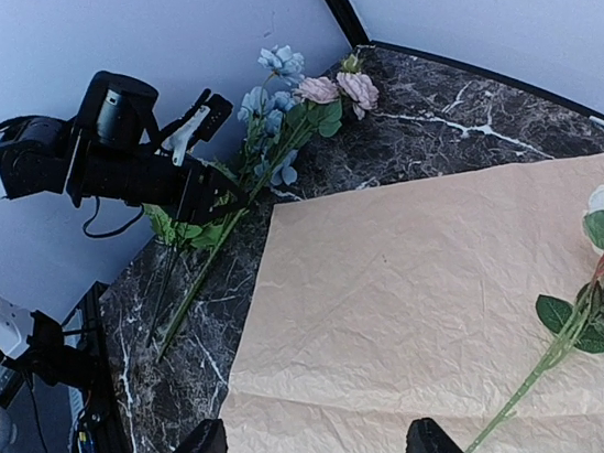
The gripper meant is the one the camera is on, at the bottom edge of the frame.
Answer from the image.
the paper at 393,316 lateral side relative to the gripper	Right
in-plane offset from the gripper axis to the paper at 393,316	Right: 72 mm and down: 123 mm
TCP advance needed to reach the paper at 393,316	223 mm
